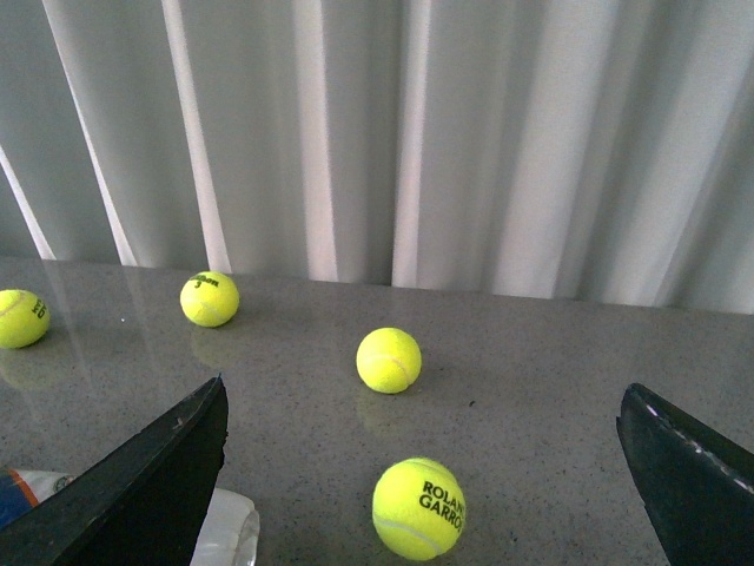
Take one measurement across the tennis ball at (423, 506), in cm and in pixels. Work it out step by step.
Real span ~ 6.5 cm
Endpoints: (376, 530), (460, 488)
Apparent span = sqrt((460 - 376)**2 + (530 - 488)**2) = 94 px
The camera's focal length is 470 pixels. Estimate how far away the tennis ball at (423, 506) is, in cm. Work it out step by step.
Depth = focal length * real span / apparent span = 470 * 6.5 / 94 = 32.5 cm
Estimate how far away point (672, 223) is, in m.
0.61
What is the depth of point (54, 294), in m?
0.64
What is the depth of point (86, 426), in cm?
44.4
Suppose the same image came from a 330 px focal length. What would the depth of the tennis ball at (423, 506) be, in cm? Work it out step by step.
Depth = focal length * real span / apparent span = 330 * 6.5 / 94 = 22.8 cm
